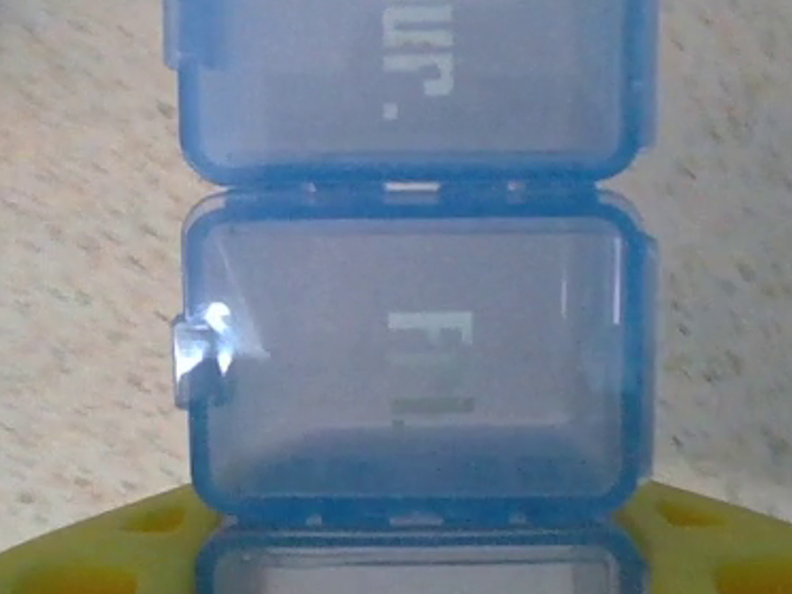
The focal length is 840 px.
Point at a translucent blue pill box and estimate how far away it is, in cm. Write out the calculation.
Position in the image: (394, 7)
Endpoints: (167, 12), (654, 6)
Apparent size = sqrt((654 - 167)^2 + (12 - 6)^2) = 487 px
Real size: about 4.0 cm
Depth = focal length * real size / apparent size = 840 * 4.0 / 487 = 6.9 cm
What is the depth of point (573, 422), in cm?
6.9
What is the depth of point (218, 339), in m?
0.07
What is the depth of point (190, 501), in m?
0.08
